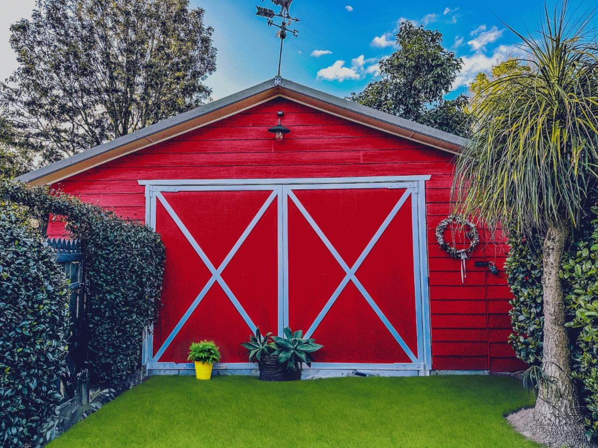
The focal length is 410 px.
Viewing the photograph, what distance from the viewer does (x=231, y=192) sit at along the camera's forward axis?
4973 millimetres

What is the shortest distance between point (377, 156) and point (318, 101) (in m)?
0.96

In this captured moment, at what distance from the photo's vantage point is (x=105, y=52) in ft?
50.1

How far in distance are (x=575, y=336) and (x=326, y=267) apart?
8.31ft

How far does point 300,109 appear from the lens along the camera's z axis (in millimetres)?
5055

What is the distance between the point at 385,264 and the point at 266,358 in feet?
5.73

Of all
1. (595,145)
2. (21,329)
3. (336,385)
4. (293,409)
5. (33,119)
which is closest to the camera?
(21,329)

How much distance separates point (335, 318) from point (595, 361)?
8.72ft

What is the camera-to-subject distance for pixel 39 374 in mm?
2355

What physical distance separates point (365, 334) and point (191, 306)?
209 cm

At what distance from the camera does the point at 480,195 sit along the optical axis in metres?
3.29

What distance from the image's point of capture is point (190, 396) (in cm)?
406

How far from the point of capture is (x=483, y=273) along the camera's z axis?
4742mm

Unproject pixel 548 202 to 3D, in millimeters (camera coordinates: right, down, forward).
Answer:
(1722, -150, 2820)

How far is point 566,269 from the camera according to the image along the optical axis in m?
2.93

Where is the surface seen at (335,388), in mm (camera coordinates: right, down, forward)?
(386, 1737, 4309)

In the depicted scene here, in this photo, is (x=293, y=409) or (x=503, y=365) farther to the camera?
(x=503, y=365)

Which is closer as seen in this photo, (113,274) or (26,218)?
(26,218)

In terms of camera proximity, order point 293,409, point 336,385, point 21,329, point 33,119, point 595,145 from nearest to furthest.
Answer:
point 21,329
point 595,145
point 293,409
point 336,385
point 33,119

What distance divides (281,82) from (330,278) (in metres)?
2.36

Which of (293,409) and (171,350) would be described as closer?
(293,409)

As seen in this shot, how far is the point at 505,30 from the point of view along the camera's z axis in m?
3.18

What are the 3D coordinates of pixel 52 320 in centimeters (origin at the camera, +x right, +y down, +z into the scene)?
(-151, 59, 250)
